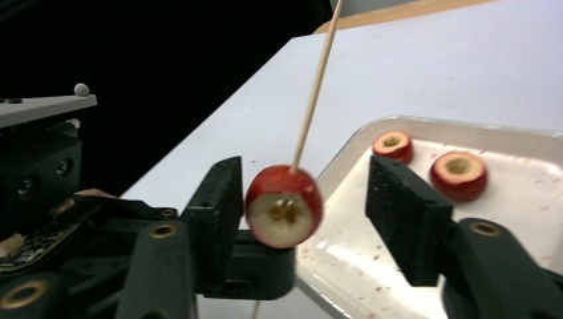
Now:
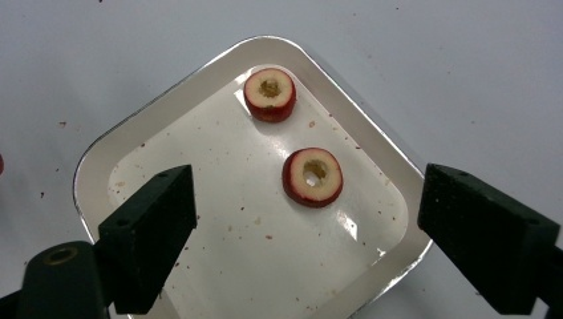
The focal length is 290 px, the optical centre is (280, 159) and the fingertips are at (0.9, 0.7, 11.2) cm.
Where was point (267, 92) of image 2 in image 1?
[389, 144]
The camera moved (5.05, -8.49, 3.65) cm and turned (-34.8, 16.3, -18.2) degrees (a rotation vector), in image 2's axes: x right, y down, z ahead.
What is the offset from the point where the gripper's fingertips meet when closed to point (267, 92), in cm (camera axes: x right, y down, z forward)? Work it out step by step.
Same point in image 1: (389, 144)
Lens distortion: small
With the camera's turn undone = (389, 144) rotated by (34.8, -16.3, 18.2) degrees = (344, -23)
Parallax in y = -23 - 92 = -115 px
Pixels from centre = -23 - 159 = -182 px
Depth = (focal length * move down - pixels from centre * move ahead) / parallax = (290 * (-8.49) - (-182) * 3.65) / (-115) = (-2462.1 - (-664.3)) / (-115) = -1797.8 / (-115) = 15.6 cm
Right of the camera = (x - centre x) * depth / focal length = (267 - 280) * 15.6 / 290 = -0.7 cm
Down from the camera = (y - centre y) * depth / focal length = (92 - 159) * 15.6 / 290 = -3.6 cm
Offset = (right, down, depth) - fingertips = (-0.7, -3.6, 15.6) - (0.9, 0.7, 11.2) = (-1.6, -4.3, 4.4) cm
Between the fingers? no
